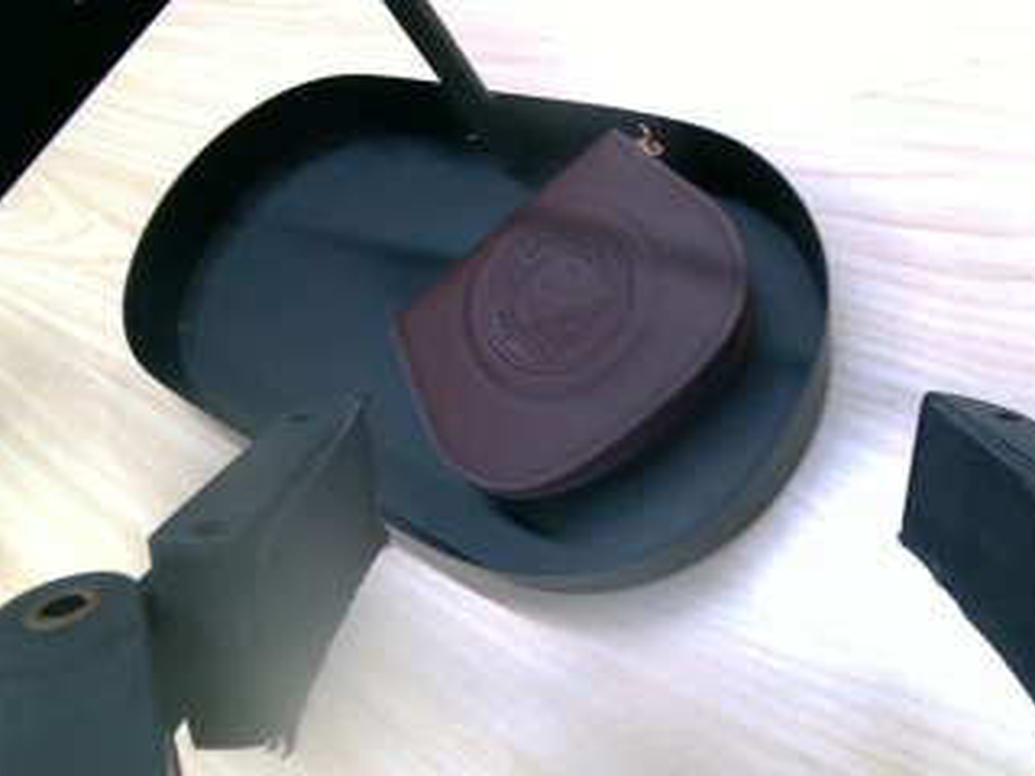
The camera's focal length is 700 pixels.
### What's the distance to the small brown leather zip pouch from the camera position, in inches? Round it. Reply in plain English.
By my estimate, the small brown leather zip pouch is 8 inches from the camera.

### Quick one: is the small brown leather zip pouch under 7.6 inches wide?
yep

